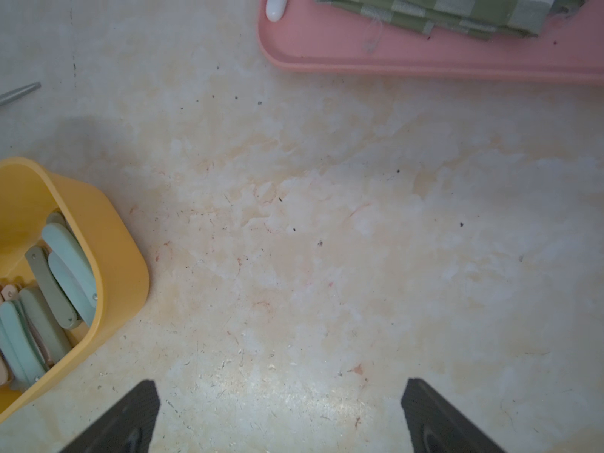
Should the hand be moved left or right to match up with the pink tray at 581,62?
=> right
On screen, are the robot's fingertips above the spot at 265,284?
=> no
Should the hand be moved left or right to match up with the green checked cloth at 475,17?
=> right
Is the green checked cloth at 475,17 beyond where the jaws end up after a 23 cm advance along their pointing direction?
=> no
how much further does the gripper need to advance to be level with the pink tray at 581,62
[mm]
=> 137 mm
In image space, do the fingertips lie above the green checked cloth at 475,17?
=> no
